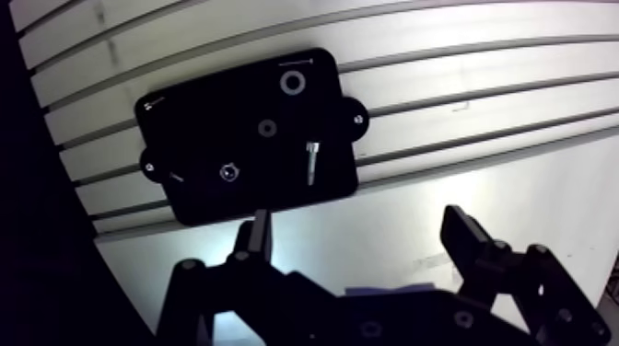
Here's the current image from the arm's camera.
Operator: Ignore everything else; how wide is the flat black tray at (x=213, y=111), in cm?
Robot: roughly 15.4 cm
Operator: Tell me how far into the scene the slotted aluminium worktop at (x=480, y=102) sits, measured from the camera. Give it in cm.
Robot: roughly 33.3 cm
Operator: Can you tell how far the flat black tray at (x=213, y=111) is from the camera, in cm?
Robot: roughly 33.4 cm
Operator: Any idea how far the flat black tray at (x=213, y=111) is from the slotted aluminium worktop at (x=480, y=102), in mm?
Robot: roughly 276 mm
